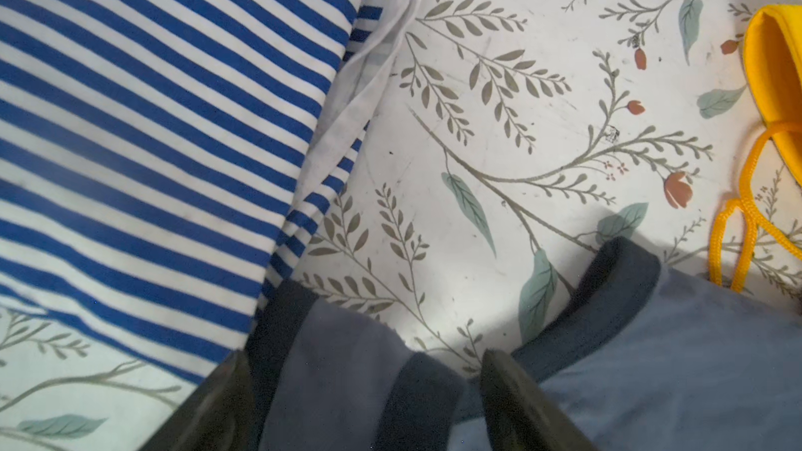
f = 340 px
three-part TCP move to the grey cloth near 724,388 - Right 0.155 metres, down 0.055 metres, forward 0.030 metres
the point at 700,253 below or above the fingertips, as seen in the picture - Above
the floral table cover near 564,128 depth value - 0.153 metres
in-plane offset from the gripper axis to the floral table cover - Right 0.089 metres, up 0.038 metres
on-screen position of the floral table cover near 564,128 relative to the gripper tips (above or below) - Above
